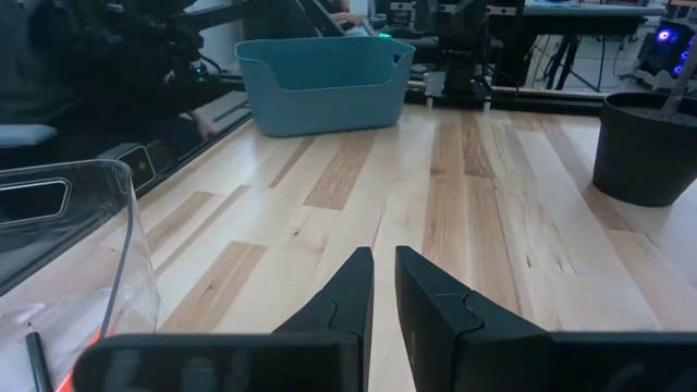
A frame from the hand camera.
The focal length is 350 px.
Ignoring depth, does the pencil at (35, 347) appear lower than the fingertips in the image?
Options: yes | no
yes

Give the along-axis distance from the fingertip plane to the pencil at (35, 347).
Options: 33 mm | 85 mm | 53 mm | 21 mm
85 mm

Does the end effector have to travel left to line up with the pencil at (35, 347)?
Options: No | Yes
Yes

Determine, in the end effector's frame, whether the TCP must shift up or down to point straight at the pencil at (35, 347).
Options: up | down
down

